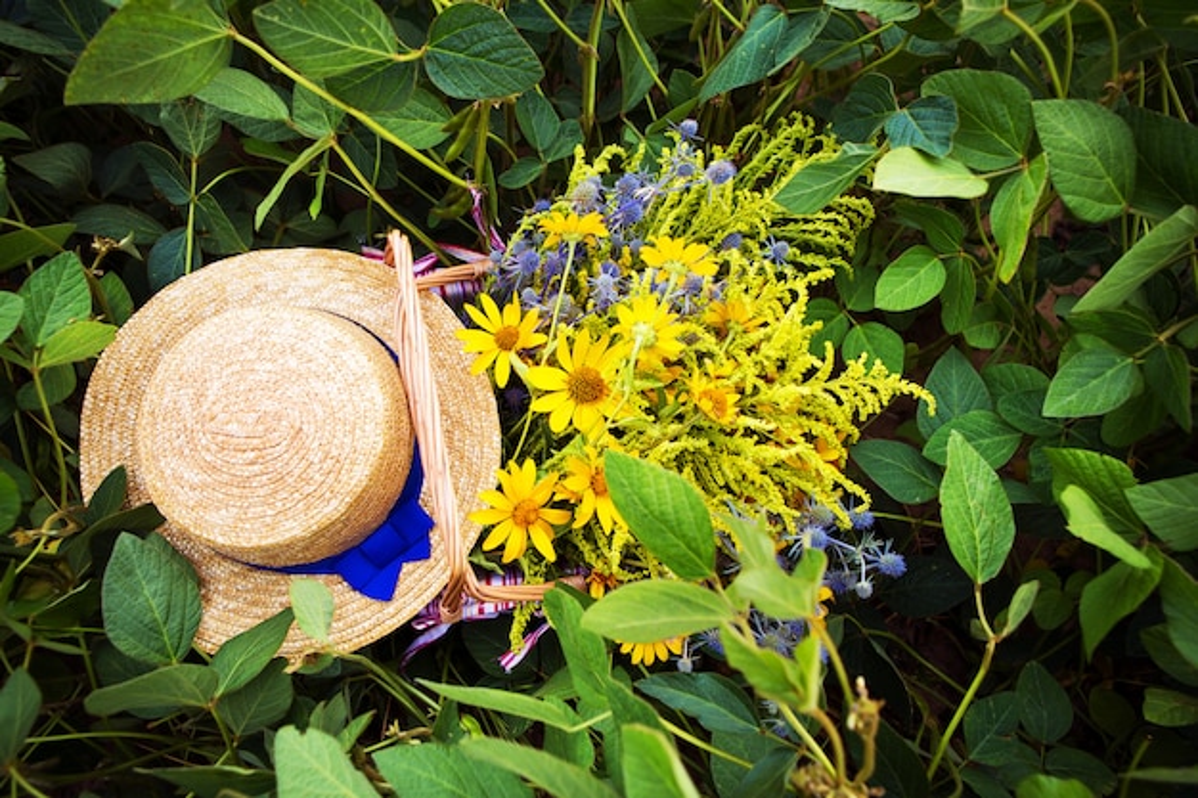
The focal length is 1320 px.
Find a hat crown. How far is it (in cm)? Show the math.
Location: (276, 435)
Edges: (136, 435), (410, 433)
Apparent span = sqrt((410 - 136)**2 + (435 - 433)**2) = 274 px
Actual span ~ 20.5 cm
Distance from the camera = focal length * actual span / apparent span = 1320 * 20.5 / 274 = 98.8 cm
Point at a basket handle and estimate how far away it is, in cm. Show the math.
Location: (437, 433)
Edges: (399, 234), (460, 617)
Apparent span = sqrt((460 - 399)**2 + (617 - 234)**2) = 388 px
Actual span ~ 28.5 cm
Distance from the camera = focal length * actual span / apparent span = 1320 * 28.5 / 388 = 97.0 cm
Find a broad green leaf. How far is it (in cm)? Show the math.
Location: (975, 511)
Edges: (957, 433), (988, 580)
Apparent span = sqrt((988 - 957)**2 + (580 - 433)**2) = 150 px
Actual span ~ 9.6 cm
Distance from the camera = focal length * actual span / apparent span = 1320 * 9.6 / 150 = 84.5 cm
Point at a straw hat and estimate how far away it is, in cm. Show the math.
Location: (288, 433)
Edges: (138, 310), (448, 575)
Apparent span = sqrt((448 - 138)**2 + (575 - 310)**2) = 408 px
Actual span ~ 31.1 cm
Distance from the camera = focal length * actual span / apparent span = 1320 * 31.1 / 408 = 100.6 cm
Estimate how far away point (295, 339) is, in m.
1.004
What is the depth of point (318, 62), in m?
0.896
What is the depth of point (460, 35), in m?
0.933
